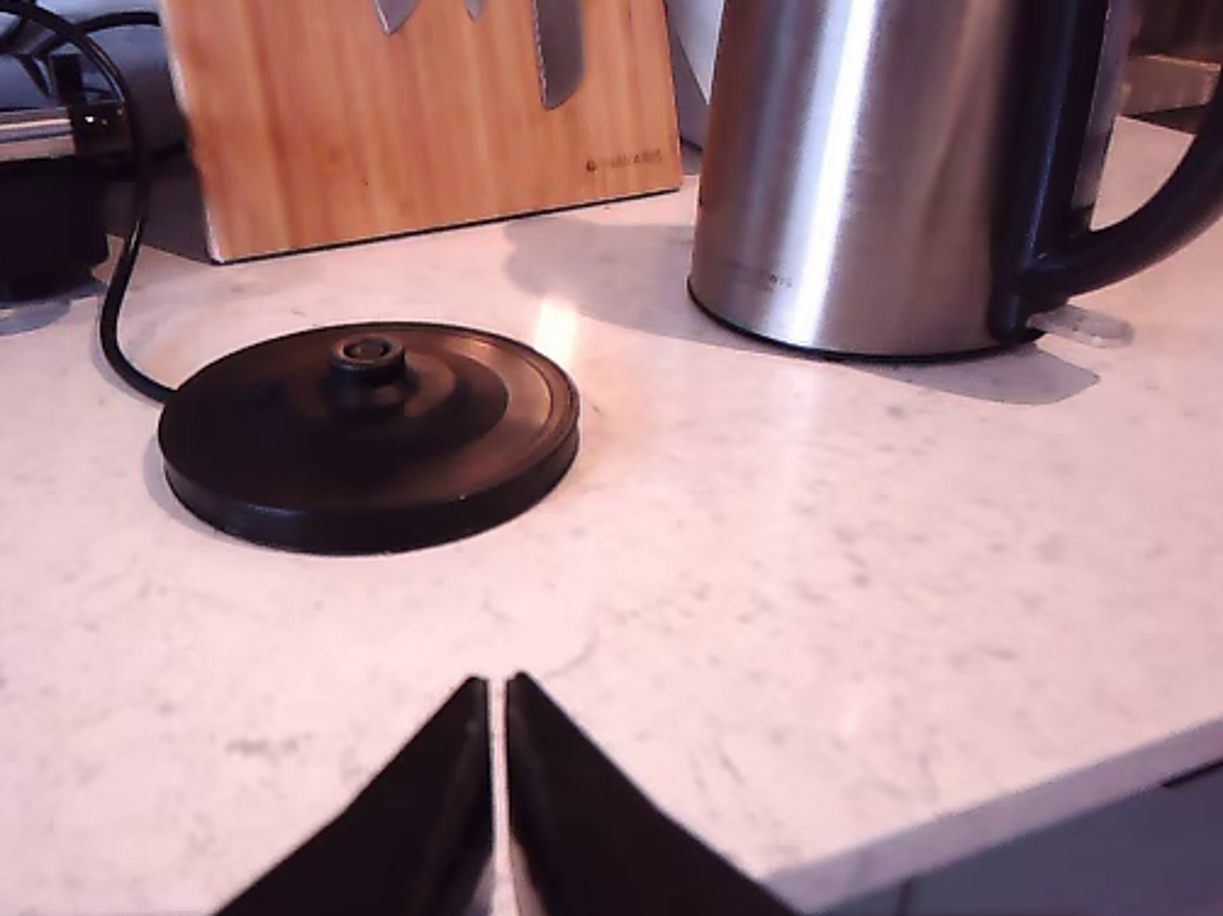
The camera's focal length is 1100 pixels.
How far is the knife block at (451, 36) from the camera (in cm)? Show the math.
Physical span ≈ 28.5 cm
Endpoints: (172, 67), (664, 14)
Span in the image = √((664 − 172)² + (67 − 14)²) = 495 px
Distance from the camera = focal length × physical span ÷ span in the image = 1100 × 28.5 ÷ 495 = 63.3 cm
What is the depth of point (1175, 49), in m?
0.986
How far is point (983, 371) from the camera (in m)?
0.450
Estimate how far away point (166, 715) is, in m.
0.288
